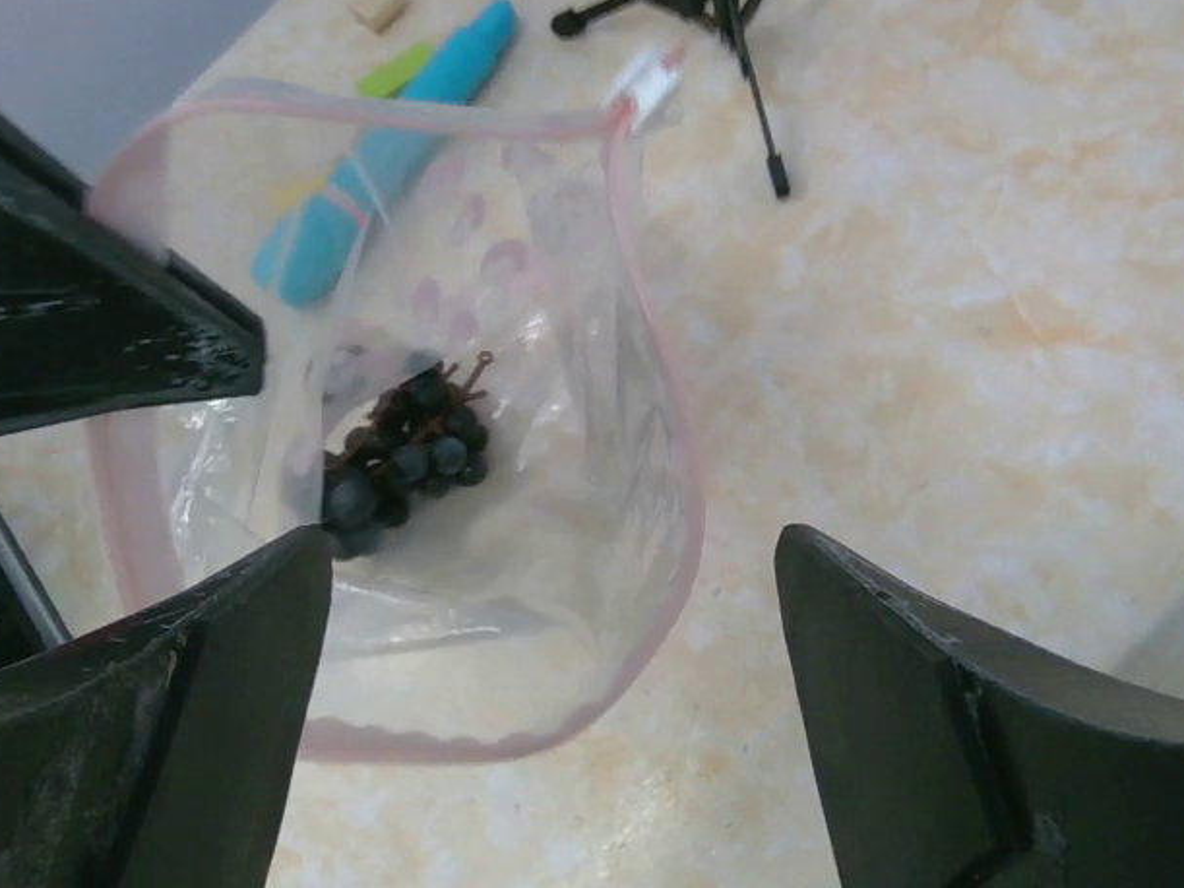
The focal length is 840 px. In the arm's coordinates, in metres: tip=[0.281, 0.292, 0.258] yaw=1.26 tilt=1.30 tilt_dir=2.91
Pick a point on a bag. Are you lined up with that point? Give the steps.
Bag: pixel (510, 602)
Where the gripper would land if lowered straight down: (714, 699)
Offset right in the image ≈ -0.095 m
Offset up in the image ≈ 0.048 m
Image right, in the arm's axes = (cos(yaw), sin(yaw)) = (cos(1.26), sin(1.26)) = (0.306, 0.952)
Image up, in the arm's axes = (-sin(yaw), cos(yaw)) = (-0.952, 0.306)
Move = offset right * image right + offset up * image up = -0.095 * (0.306, 0.952) + 0.048 * (-0.952, 0.306) = (-0.075, -0.076) m
Goal = tip + move = (0.281, 0.292) + (-0.075, -0.076) = (0.206, 0.216) m
Length of the move = sqrt((-0.075)^2 + (-0.076)^2) = 0.107 m
Lined up (within 0.02 m)? 0.107 >= 0.02, so no
